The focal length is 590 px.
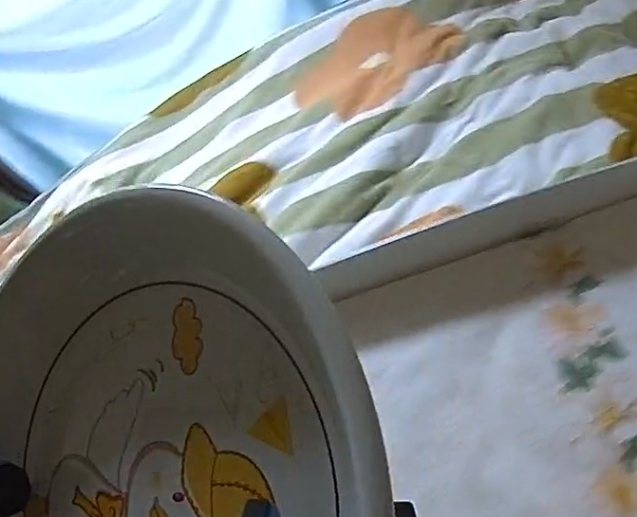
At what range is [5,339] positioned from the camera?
17.2 centimetres

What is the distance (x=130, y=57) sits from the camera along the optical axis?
1479 mm

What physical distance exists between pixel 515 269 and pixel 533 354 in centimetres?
5.6

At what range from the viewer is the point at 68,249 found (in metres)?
0.164

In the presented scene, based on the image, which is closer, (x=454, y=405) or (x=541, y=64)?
(x=454, y=405)

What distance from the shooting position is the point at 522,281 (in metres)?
0.317

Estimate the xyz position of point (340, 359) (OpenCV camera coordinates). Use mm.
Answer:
(4, 18, 101)

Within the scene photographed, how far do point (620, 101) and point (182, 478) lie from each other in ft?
2.315

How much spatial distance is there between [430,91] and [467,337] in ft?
1.999

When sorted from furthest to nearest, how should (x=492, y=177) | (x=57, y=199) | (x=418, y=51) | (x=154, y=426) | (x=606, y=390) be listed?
(x=57, y=199) > (x=418, y=51) > (x=492, y=177) > (x=606, y=390) > (x=154, y=426)

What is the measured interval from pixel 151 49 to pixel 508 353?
144.1cm

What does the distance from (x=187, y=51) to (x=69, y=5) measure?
13.83 inches

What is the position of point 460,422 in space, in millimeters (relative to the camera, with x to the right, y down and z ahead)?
(74, 83, 287)

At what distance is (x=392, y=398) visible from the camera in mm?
317

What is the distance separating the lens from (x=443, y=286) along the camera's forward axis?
34.7 centimetres

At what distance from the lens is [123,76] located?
1.520m

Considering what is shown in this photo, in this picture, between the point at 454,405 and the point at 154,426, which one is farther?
the point at 454,405

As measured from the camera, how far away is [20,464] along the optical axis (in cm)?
16.6

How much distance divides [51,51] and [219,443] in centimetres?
159.4

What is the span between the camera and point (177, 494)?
5.57 inches

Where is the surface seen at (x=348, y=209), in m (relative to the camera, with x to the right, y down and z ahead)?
(0.039, -0.064, 0.753)

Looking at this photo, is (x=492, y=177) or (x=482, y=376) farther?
(x=492, y=177)

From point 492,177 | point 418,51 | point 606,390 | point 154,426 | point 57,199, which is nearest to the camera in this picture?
point 154,426
